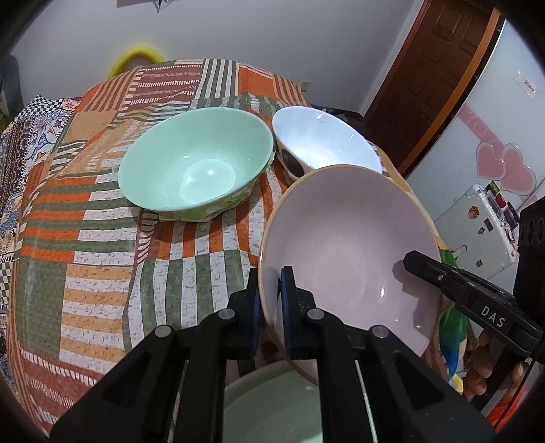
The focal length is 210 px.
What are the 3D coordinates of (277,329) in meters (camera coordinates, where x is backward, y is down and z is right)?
(-0.093, 0.054, 0.002)

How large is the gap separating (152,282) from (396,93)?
219.0cm

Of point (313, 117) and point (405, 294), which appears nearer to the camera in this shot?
point (405, 294)

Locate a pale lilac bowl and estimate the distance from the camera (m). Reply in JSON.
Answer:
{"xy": [351, 248], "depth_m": 0.165}

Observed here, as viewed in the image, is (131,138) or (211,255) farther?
(131,138)

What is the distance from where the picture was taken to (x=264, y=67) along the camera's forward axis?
1.186 metres

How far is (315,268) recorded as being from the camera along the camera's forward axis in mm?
152

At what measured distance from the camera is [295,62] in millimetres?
1222

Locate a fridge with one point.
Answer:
(454, 162)

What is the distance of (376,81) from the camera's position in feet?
5.222

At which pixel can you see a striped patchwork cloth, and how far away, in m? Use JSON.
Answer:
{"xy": [102, 238], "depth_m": 0.151}

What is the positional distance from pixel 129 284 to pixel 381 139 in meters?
2.192

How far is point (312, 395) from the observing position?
0.365 feet

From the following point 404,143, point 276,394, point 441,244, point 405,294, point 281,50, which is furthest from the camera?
point 404,143

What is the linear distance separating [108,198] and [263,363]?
21.3 cm

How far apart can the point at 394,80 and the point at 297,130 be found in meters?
2.010

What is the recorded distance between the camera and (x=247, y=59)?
1085 millimetres

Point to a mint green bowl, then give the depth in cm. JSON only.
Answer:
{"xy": [197, 163], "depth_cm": 20.8}

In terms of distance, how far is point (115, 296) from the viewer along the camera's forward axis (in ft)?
0.418

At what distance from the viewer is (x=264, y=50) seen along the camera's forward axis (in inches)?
41.93

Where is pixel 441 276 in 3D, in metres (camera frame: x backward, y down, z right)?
(-0.112, 0.041, 0.123)
